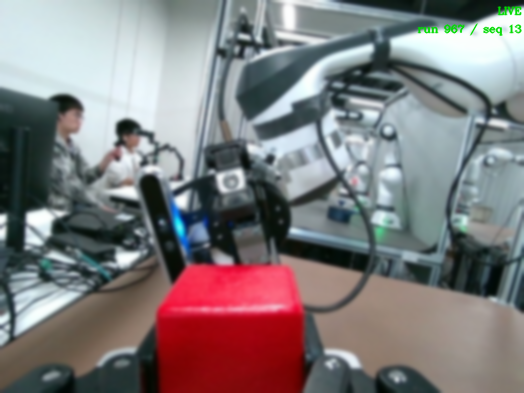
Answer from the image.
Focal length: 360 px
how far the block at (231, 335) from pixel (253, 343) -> 0.008 m
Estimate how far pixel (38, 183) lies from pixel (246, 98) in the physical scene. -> Best guess: 0.905 m.
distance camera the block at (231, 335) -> Roughly 0.118 m from the viewpoint.
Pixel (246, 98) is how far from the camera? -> 0.409 m, roughly.
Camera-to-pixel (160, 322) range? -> The depth is 0.119 m.
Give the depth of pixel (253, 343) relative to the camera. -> 0.119 m.
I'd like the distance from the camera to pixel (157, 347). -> About 0.119 m from the camera.
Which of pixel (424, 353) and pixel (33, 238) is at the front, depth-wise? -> Pixel (424, 353) is in front.
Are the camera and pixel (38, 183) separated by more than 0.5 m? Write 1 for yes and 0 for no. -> 1
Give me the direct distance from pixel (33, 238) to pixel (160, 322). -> Roughly 1.124 m in a straight line.
